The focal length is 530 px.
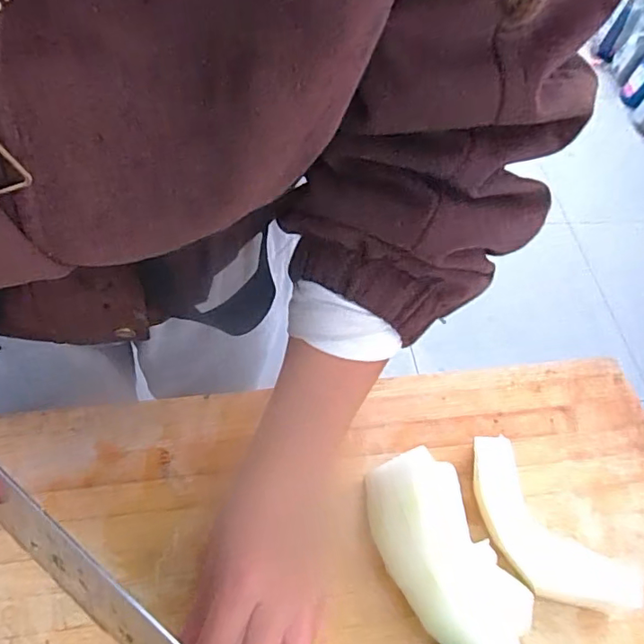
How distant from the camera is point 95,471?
33.3 cm

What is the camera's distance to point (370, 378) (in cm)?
30.1

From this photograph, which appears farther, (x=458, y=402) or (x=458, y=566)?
(x=458, y=402)

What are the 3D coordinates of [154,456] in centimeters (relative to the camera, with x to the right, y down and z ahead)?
(-11.7, 9.5, 34.8)

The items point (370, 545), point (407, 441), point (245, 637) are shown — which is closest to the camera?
point (245, 637)

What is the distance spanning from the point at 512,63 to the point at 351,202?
0.250 feet

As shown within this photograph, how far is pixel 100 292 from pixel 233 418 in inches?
5.29

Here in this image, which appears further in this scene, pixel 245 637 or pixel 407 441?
pixel 407 441

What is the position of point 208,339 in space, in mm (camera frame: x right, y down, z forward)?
(-100, 16, 451)

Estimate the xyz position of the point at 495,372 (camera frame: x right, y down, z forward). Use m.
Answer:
(0.136, 0.043, 0.440)

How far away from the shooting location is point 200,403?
1.237ft

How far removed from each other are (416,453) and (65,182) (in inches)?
10.39

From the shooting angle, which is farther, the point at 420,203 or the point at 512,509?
the point at 512,509

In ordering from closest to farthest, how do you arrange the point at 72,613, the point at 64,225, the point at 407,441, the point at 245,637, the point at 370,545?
1. the point at 64,225
2. the point at 245,637
3. the point at 72,613
4. the point at 370,545
5. the point at 407,441

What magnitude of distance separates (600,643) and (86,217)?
0.383 m

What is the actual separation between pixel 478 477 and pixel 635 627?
13.4 centimetres

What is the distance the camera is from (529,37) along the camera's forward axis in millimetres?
217

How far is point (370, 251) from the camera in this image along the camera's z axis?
257mm

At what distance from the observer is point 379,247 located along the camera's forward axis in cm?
25.3

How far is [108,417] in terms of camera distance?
1.176 feet

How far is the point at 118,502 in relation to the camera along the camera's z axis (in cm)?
32.6

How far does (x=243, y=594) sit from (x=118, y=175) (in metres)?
0.190

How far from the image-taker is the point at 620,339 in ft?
4.548
